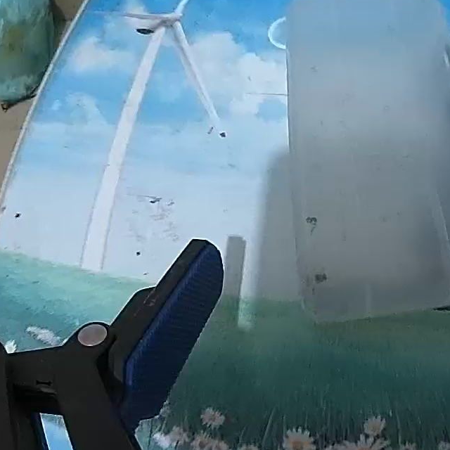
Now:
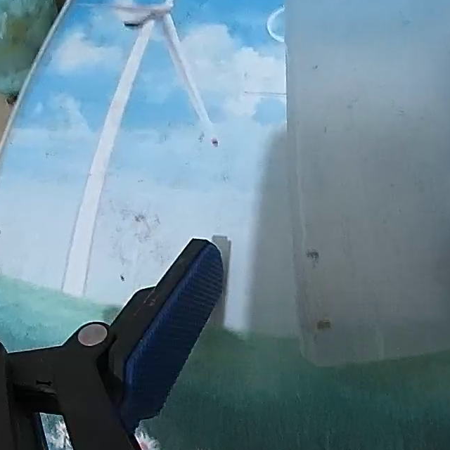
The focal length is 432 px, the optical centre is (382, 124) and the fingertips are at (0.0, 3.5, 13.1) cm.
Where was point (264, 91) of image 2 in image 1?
[266, 92]
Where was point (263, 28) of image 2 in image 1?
[264, 36]
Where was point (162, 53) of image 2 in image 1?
[172, 57]
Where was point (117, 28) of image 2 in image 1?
[129, 34]
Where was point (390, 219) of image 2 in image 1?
[377, 196]
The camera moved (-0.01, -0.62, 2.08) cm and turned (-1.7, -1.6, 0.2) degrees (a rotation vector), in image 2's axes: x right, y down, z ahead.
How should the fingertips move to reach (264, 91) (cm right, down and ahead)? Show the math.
Same point in image 1: (266, 92)
Lens distortion: small
Without the rotation = (266, 92) rotated by (1.7, 1.6, -0.2) degrees = (278, 80)
Disparity in x = 278 - 264 = 14 px
Pixels from centre = 278 - 382 = -104 px
Depth = (focal length · move right - pixels from centre · move ahead) / disparity = (432 · (-0.01) - (-104) · 2.08) / 14 = (-4.32 - (-216.32)) / 14 = 212 / 14 = 15.1 cm
Right of the camera = (x - centre x) · depth / focal length = (264 - 382) · 15.1 / 432 = -4.1 cm
Down from the camera = (y - centre y) · depth / focal length = (91 - 124) · 15.1 / 432 = -1.2 cm
From the fingertips = (right, down, depth) - fingertips = (-4.1, -1.2, 15.1) - (0.0, 3.5, 13.1) = (-4.1, -4.7, 2.0) cm
If I closed now, would that point be between the fingertips? no
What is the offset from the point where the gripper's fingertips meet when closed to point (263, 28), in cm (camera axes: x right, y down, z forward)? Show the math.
Same point in image 1: (264, 36)
Lens distortion: small
Without the rotation = (264, 36) rotated by (1.7, 1.6, -0.2) degrees = (276, 24)
Disparity in x = 276 - 263 = 13 px
Pixels from centre = 276 - 382 = -106 px
Depth = (focal length · move right - pixels from centre · move ahead) / disparity = (432 · (-0.01) - (-106) · 2.08) / 13 = (-4.32 - (-220.48)) / 13 = 216.16 / 13 = 16.6 cm
Right of the camera ≈ -4.8 cm
Down from the camera ≈ -3.9 cm
From the fingertips = (right, down, depth) - fingertips = (-4.8, -3.9, 16.6) - (0.0, 3.5, 13.1) = (-4.8, -7.4, 3.5) cm
If I closed now, would that point be between the fingertips? no
